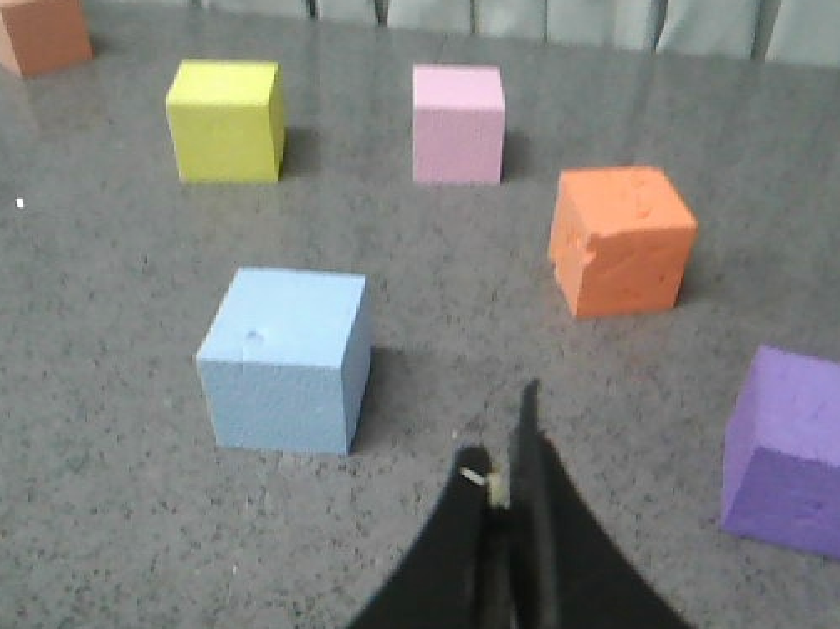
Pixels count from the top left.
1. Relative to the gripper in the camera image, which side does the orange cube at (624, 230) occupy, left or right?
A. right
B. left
A
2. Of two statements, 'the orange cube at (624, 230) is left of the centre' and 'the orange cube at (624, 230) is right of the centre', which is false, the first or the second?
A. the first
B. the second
A
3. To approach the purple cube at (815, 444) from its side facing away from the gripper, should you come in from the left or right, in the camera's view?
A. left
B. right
B
